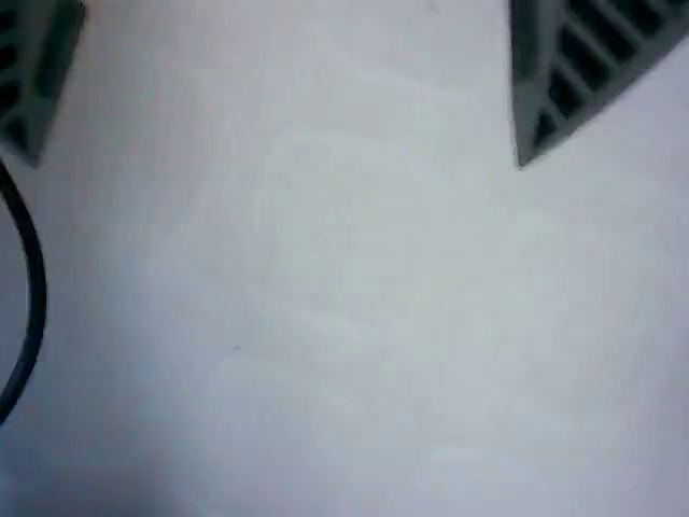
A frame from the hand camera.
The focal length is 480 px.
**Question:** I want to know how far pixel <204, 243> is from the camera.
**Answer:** It's roughly 27.1 centimetres from the lens.

